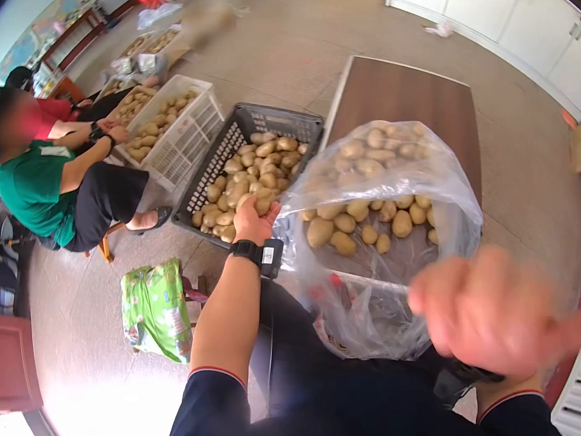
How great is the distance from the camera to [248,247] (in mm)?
459

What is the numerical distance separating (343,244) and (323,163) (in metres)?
0.221

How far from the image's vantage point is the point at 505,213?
0.897 m

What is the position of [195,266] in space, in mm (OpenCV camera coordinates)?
(-400, 194, 992)

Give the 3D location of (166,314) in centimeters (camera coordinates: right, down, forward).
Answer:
(-40.7, 30.1, 70.5)

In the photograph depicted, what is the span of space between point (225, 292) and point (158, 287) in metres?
0.483

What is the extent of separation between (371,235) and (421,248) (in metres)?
0.152

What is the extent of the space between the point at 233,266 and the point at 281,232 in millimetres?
247

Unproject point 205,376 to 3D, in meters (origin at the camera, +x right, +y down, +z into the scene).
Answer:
(-0.120, 0.208, 0.278)

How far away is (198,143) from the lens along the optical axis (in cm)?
110.9

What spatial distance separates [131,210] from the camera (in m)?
0.881

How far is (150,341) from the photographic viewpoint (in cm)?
69.2

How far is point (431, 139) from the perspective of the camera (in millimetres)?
597

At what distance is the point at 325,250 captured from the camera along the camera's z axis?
66.8 cm

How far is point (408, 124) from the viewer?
63.8 cm

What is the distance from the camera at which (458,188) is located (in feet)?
1.604
